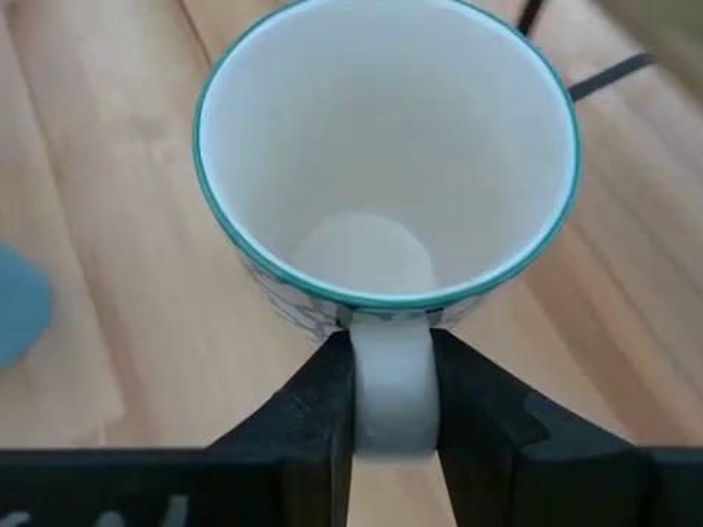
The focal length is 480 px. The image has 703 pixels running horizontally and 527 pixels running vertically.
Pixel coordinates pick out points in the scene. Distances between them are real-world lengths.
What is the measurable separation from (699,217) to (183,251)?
34.0 cm

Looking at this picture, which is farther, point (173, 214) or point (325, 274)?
point (173, 214)

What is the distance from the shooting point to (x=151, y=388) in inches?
10.99

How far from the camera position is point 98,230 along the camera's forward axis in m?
0.319

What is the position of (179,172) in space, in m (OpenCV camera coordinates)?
(-0.122, -0.065, 0.334)

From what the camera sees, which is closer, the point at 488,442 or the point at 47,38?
the point at 488,442

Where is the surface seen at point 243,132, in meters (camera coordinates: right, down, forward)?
(-0.026, -0.032, 0.116)

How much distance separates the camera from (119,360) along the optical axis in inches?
11.25

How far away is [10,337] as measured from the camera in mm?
271

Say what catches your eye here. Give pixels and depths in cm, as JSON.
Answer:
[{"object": "patterned mug", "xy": [384, 161], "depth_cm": 15.1}]

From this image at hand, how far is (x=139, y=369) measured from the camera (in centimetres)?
28.3

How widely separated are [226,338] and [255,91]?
0.202 metres

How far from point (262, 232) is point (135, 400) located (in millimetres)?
200

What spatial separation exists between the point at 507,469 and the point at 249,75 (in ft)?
0.322

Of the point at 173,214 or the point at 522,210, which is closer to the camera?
the point at 522,210

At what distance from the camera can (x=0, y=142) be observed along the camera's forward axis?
349 mm

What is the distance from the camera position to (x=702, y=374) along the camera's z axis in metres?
0.274

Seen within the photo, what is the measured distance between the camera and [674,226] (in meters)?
0.309
